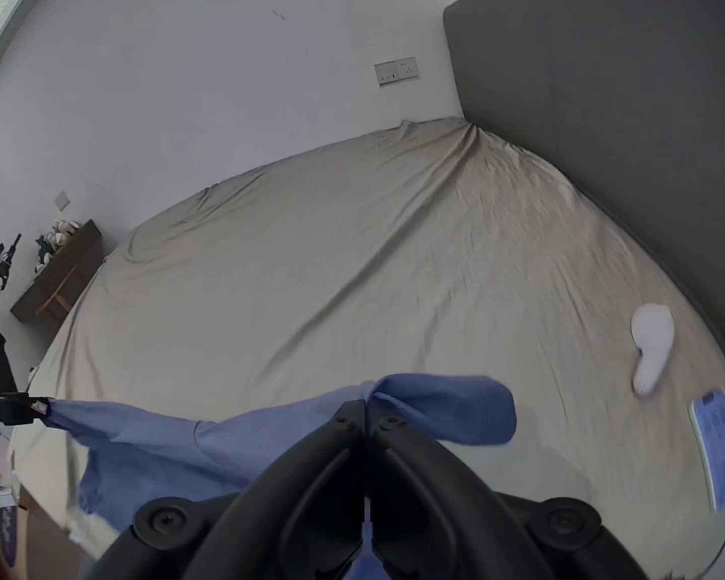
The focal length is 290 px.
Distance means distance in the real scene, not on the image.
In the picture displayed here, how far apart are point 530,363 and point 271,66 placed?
1324 mm

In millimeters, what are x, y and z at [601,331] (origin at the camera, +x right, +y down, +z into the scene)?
(303, 54, 278)

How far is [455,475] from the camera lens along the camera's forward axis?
2.37 inches

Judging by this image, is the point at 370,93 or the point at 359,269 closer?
the point at 359,269

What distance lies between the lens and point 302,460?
68mm

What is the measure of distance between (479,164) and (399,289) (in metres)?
0.475

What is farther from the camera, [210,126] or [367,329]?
[210,126]

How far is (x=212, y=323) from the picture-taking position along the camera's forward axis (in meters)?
0.505

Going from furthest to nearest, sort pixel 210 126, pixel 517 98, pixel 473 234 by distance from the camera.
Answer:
pixel 210 126 > pixel 517 98 > pixel 473 234

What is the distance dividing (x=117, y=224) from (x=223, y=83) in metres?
1.137

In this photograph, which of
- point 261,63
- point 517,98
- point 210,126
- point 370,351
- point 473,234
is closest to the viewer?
point 370,351

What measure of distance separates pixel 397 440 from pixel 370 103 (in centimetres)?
129.9

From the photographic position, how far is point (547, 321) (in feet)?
1.042

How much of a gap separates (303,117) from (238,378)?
3.703 ft

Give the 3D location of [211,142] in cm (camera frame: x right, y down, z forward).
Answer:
(-71.5, -69.5, 111.8)

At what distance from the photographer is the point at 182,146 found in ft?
3.625

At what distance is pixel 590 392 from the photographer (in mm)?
238

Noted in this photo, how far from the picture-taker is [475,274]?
0.409 meters

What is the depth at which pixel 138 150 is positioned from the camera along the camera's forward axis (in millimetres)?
1073

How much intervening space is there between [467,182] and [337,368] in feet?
1.686

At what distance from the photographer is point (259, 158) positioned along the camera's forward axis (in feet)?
3.943

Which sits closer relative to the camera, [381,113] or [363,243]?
[363,243]

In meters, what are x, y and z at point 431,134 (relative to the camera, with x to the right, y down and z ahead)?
(0.253, -0.576, 0.940)
